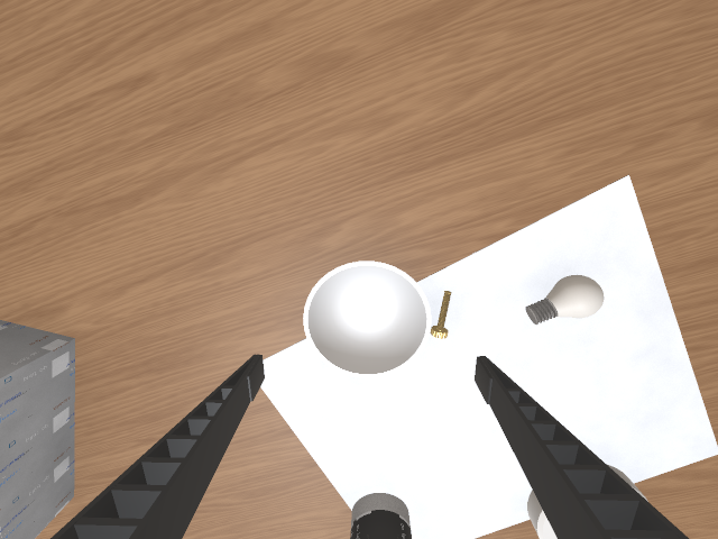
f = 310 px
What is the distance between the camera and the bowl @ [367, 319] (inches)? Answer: Close to 9.0in.
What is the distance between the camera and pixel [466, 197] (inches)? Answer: Close to 8.1in.
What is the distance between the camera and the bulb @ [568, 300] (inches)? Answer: Close to 7.8in.
